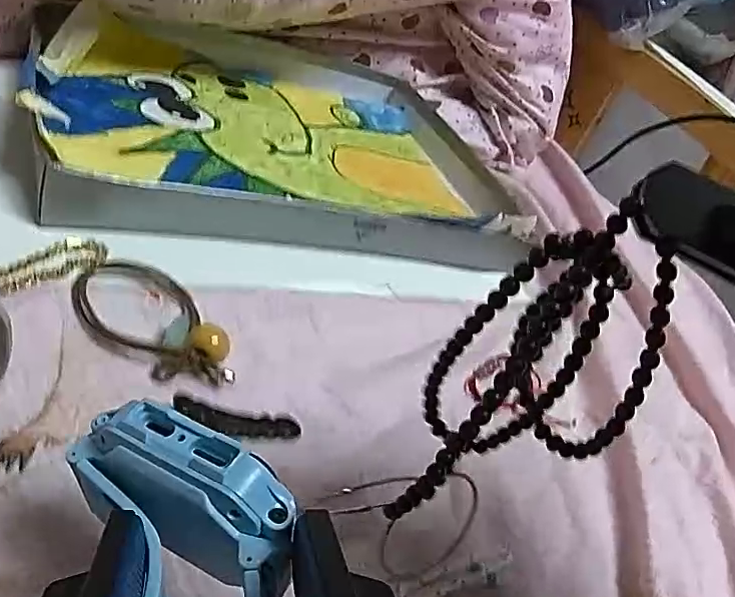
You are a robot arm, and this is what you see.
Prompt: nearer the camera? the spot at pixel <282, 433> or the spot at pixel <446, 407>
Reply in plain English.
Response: Measured from the camera, the closer of the spot at pixel <282, 433> and the spot at pixel <446, 407> is the spot at pixel <282, 433>.

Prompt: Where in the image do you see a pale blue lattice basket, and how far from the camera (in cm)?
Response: This photo doesn't show any pale blue lattice basket.

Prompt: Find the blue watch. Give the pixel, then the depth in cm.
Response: <184, 487>, 11.3 cm

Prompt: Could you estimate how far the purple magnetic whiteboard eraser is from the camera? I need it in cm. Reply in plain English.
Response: I can't answer that: there isn't a purple magnetic whiteboard eraser in the photo.

